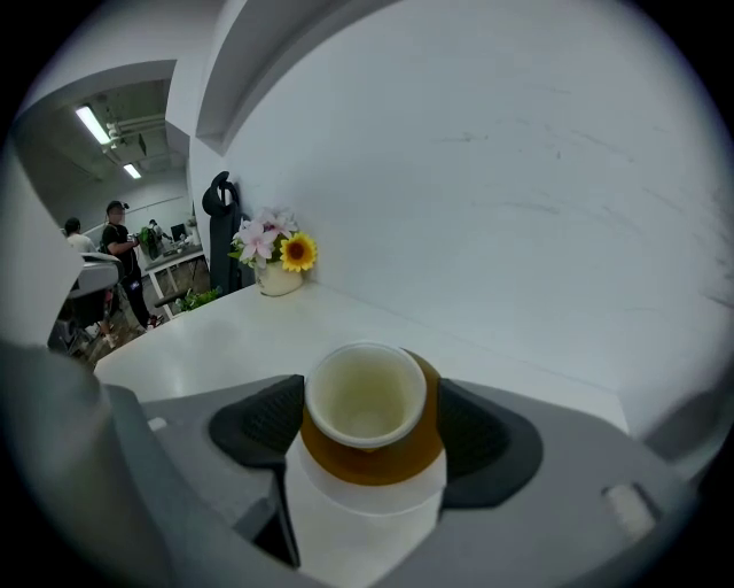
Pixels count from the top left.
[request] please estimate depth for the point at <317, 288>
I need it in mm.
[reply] 404 mm.
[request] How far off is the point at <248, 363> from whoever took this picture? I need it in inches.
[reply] 8.2 in.
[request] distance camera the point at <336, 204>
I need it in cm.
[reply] 30.0 cm.
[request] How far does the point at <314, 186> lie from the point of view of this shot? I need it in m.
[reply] 0.316 m.
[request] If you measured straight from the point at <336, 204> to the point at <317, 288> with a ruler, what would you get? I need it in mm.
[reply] 197 mm.
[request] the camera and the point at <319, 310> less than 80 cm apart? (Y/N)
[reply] Y.
